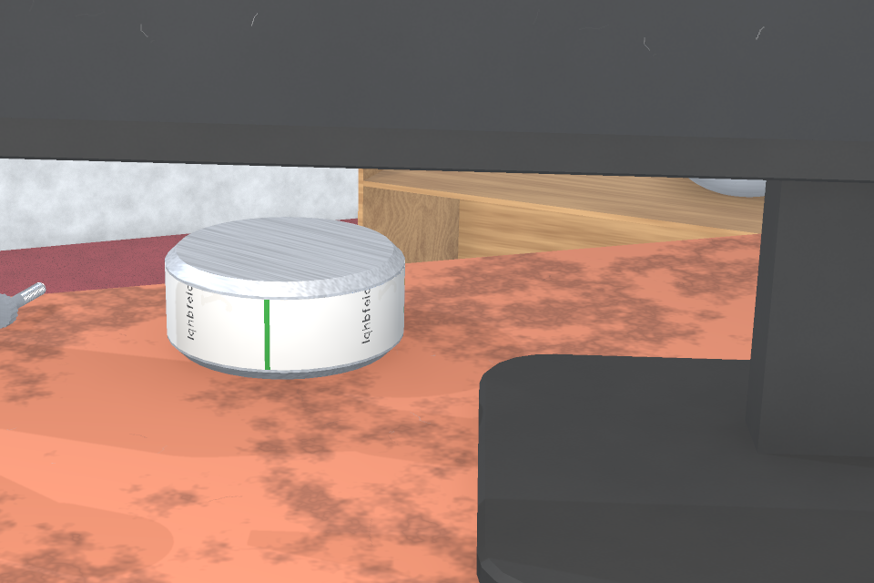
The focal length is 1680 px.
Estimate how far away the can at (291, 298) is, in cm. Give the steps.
Physical size ~ 8.2 cm
Edge pixels: (166, 298), (403, 298)
Apparent size = 403 - 166 = 237 px
Depth = focal length * physical size / apparent size = 1680 * 8.2 / 237 = 58.1 cm
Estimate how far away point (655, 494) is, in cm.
47.0
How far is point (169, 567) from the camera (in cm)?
44.4
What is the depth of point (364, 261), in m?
0.583
